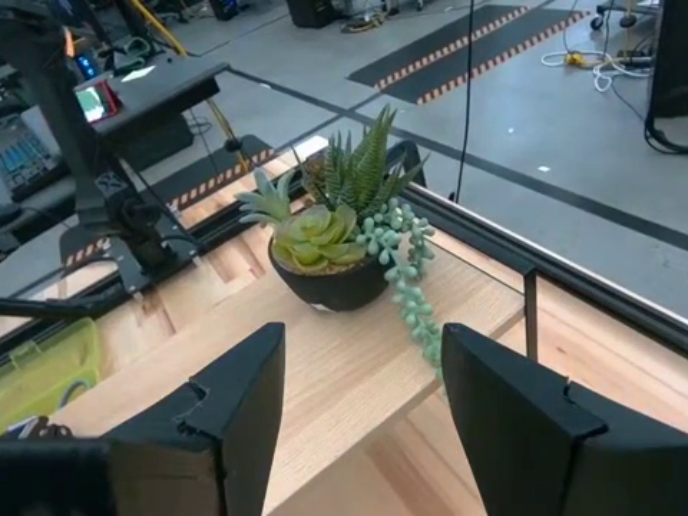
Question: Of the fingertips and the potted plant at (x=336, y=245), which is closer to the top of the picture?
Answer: The potted plant at (x=336, y=245)

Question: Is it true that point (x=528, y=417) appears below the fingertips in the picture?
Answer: Yes

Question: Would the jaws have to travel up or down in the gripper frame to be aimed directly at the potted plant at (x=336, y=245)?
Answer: Down

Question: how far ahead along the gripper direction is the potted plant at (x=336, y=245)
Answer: Approx. 22.1 cm

